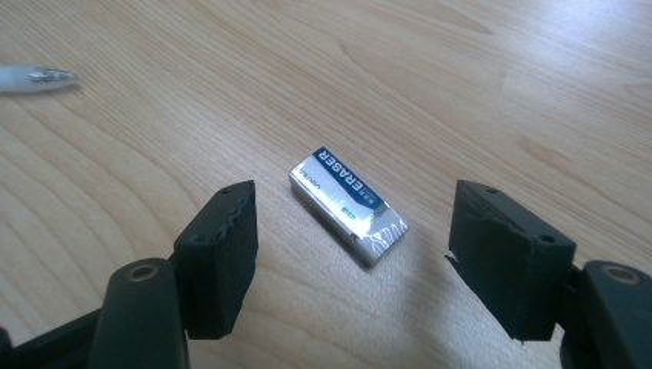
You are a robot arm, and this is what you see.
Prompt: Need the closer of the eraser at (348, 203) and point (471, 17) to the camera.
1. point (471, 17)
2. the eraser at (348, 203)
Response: 2

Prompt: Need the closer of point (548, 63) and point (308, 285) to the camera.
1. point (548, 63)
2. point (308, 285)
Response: 2

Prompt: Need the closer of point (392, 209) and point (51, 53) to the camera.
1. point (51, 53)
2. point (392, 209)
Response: 2

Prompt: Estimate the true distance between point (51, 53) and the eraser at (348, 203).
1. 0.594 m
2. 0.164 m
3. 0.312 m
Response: 2

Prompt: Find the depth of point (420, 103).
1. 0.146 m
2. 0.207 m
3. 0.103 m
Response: 1

